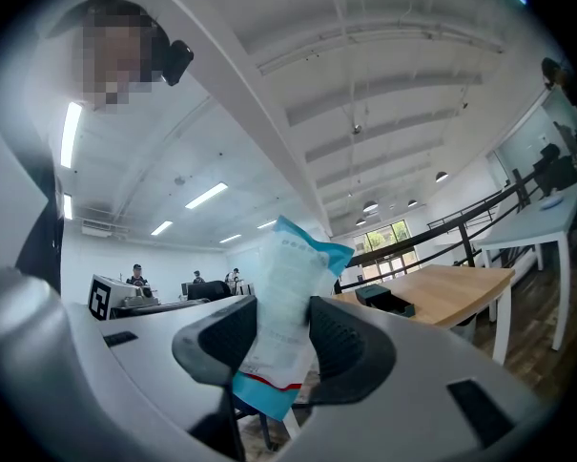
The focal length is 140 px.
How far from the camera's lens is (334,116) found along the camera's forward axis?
2.63 m

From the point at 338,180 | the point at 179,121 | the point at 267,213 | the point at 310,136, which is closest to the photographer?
the point at 179,121

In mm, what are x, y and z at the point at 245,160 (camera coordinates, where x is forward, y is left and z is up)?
(3326, 1080, 1772)

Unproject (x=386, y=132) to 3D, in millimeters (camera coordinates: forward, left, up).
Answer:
(3052, -2728, 2695)

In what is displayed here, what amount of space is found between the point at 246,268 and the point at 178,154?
5.82m

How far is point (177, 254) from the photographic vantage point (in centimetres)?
520.7

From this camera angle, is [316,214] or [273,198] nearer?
[316,214]

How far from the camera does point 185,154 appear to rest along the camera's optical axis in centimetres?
244.6

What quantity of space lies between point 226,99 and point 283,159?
849 millimetres

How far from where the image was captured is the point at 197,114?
5.348 feet

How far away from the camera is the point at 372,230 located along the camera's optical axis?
26.230 feet

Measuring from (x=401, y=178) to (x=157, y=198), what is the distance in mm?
9434

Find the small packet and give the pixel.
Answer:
[291,300]

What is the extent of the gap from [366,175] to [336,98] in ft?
12.50

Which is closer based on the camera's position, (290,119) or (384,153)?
(290,119)

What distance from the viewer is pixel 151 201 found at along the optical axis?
3.25m

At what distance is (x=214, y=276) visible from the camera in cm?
651.5

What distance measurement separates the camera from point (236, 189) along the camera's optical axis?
4373mm
